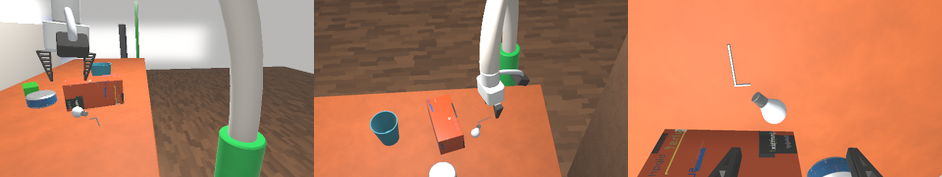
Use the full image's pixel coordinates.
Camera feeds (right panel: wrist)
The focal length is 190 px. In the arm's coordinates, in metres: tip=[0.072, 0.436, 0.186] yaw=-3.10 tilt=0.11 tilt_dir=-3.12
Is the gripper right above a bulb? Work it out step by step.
Bulb: at (770, 108)
Where the gripper would land: (778, 64)
Offset right in the image ≈ -0.012 m
Offset up in the image ≈ -0.044 m
Image right, in the arm's axes = (cos(yaw), sin(yaw)) = (cos(-3.10), sin(-3.10)) = (-0.999, -0.042)
Image up, in the arm's axes = (-sin(yaw), cos(yaw)) = (0.042, -0.999)
Move = offset right × image right + offset up × image up = -0.012 × (-0.999, -0.042) + (-0.044) × (0.042, -0.999) = (0.010, 0.044) m
Goal = tip + move = (0.072, 0.436) + (0.010, 0.044) = (0.082, 0.480) m
Distance to move = √(0.010² + 0.044²) = 0.045 m
Lined up (within 0.02 m)? 0.045 ≥ 0.02, so no
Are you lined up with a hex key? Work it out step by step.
Hex key: at (733, 69)
Where the gripper would land: (778, 64)
Offset right in the image ≈ -0.050 m
Offset up in the image ≈ -0.002 m
Image right, in the arm's axes = (cos(yaw), sin(yaw)) = (cos(-3.10), sin(-3.10)) = (-0.999, -0.042)
Image up, in the arm's axes = (-sin(yaw), cos(yaw)) = (0.042, -0.999)
Move = offset right × image right + offset up × image up = -0.050 × (-0.999, -0.042) + (-0.002) × (0.042, -0.999) = (0.050, 0.004) m
Goal = tip + move = (0.072, 0.436) + (0.050, 0.004) = (0.122, 0.440) m
Distance to move = √(0.050² + 0.004²) = 0.050 m
Lined up (within 0.02 m)? 0.050 ≥ 0.02, so no
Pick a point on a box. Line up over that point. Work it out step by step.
Box: at (714, 145)
Where the gripper would land: (778, 64)
Offset right in the image ≈ -0.083 m
Offset up in the image ≈ -0.094 m
Image right, in the arm's axes = (cos(yaw), sin(yaw)) = (cos(-3.10), sin(-3.10)) = (-0.999, -0.042)
Image up, in the arm's axes = (-sin(yaw), cos(yaw)) = (0.042, -0.999)
Move = offset right × image right + offset up × image up = -0.083 × (-0.999, -0.042) + (-0.094) × (0.042, -0.999) = (0.079, 0.097) m
Goal = tip + move = (0.072, 0.436) + (0.079, 0.097) = (0.151, 0.533) m
Distance to move = √(0.079² + 0.097²) = 0.125 m
Lined up to begin with (within 0.02 m)? 0.125 ≥ 0.02, so no
